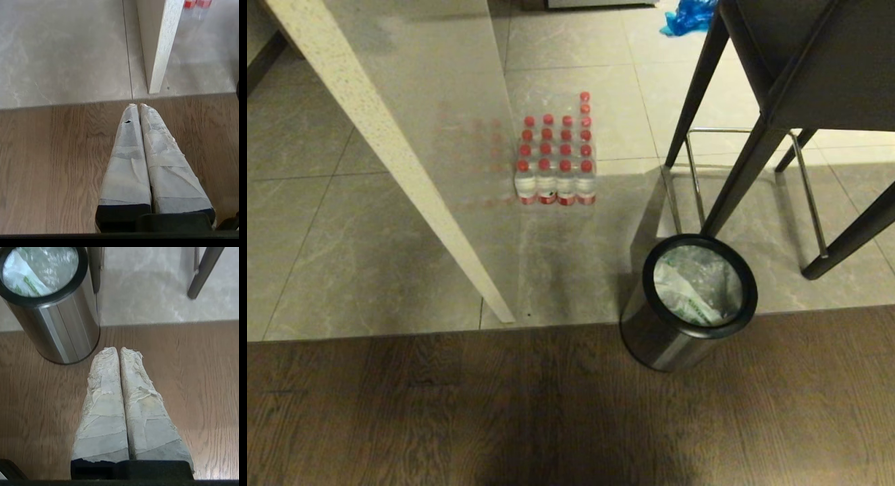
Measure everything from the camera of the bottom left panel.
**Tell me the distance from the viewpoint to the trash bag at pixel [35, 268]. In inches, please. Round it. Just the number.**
18

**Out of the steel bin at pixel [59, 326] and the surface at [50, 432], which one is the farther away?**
surface at [50, 432]

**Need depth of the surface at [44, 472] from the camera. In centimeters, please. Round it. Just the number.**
62

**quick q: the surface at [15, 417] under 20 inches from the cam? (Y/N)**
N

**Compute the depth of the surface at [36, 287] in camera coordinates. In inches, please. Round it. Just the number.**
18

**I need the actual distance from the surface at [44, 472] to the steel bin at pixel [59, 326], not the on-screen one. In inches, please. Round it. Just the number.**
17

